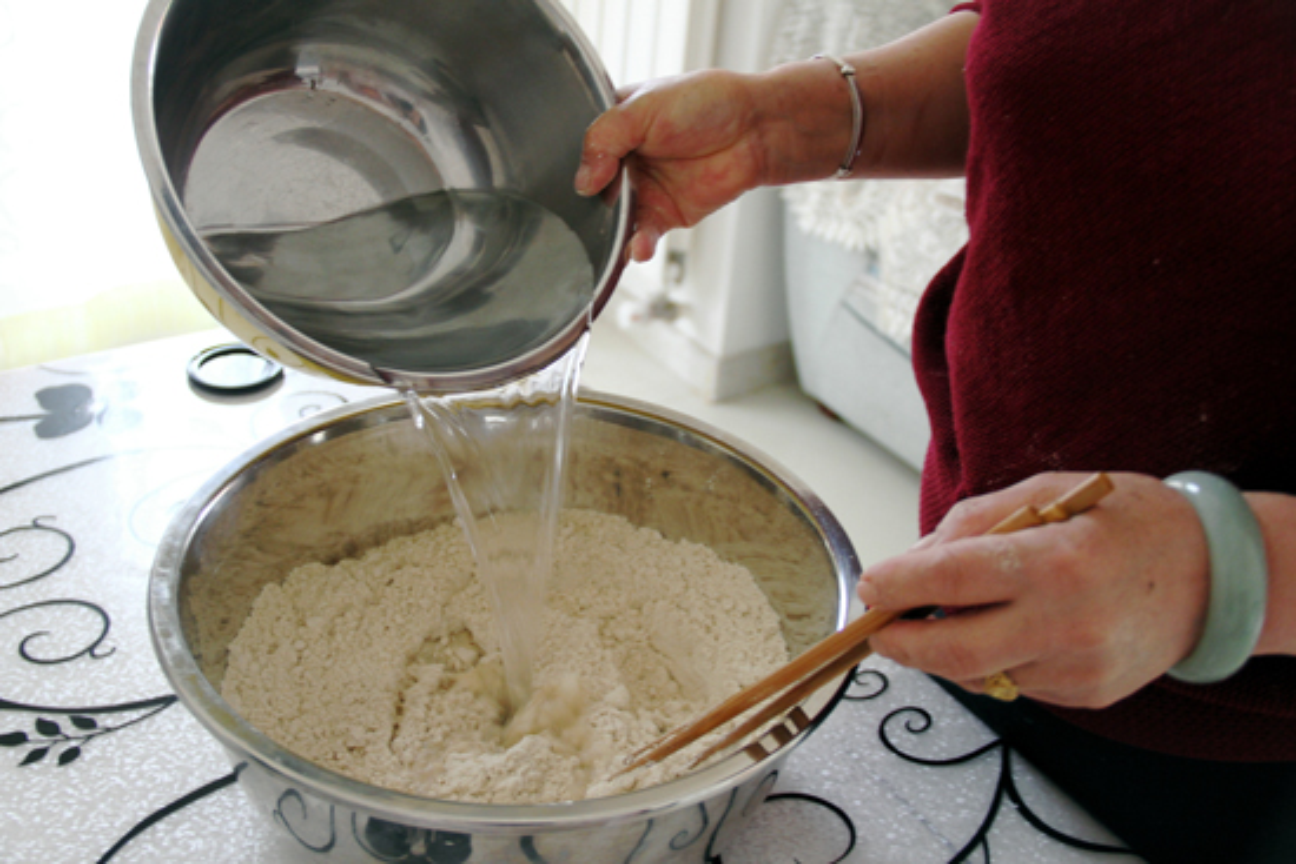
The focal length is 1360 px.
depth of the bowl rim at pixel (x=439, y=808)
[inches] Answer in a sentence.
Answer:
The distance between the lens and the bowl rim at pixel (x=439, y=808) is 19.6 in.
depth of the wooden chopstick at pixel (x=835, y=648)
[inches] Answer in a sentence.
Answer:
The distance between the lens and the wooden chopstick at pixel (x=835, y=648) is 20.5 in.
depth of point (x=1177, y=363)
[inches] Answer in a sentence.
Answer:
The distance between the lens and point (x=1177, y=363) is 22.3 in.
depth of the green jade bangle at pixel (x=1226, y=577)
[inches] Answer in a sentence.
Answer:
The distance between the lens and the green jade bangle at pixel (x=1226, y=577) is 18.7 in.
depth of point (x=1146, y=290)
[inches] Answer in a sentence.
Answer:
The distance between the lens and point (x=1146, y=290) is 22.7 in.
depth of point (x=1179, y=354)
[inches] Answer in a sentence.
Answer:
The distance between the lens and point (x=1179, y=354) is 22.3 in.
